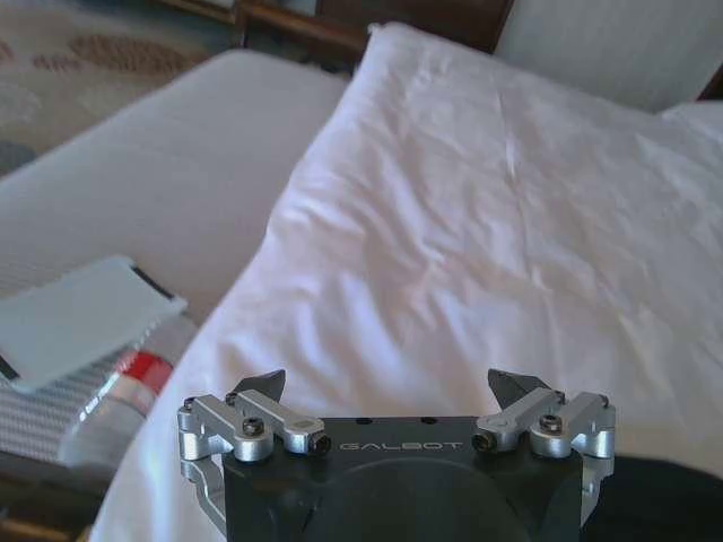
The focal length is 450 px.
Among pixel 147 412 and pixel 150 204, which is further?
pixel 150 204

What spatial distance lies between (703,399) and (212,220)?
2.254 ft

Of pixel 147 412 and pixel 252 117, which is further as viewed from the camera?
pixel 252 117

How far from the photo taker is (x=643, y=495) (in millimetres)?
311

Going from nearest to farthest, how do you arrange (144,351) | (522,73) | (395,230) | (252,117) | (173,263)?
(144,351) → (395,230) → (173,263) → (252,117) → (522,73)

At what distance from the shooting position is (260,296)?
39.8 cm

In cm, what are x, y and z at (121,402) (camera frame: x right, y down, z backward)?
(-22.3, 11.5, -40.6)

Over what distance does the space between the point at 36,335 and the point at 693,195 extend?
1100mm

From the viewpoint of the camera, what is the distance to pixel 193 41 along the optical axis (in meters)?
2.789

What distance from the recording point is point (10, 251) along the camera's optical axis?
0.577 meters

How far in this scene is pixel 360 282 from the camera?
420 millimetres

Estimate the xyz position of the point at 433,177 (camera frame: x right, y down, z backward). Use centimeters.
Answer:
(10.2, -14.7, -65.7)

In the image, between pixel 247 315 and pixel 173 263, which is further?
pixel 173 263

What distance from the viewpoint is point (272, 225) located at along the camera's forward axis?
0.535 meters

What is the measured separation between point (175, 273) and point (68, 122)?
5.072 feet

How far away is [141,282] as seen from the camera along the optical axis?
0.582 meters

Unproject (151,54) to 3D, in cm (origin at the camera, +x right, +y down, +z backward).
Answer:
(-117.9, -123.8, -245.1)

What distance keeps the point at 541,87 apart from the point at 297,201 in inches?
40.77

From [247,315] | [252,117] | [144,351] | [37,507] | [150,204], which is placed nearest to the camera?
[37,507]

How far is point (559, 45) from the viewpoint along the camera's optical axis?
10.249 feet

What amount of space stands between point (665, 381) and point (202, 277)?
0.567 metres

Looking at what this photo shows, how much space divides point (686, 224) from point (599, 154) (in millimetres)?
256

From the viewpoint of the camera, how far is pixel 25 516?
265 mm
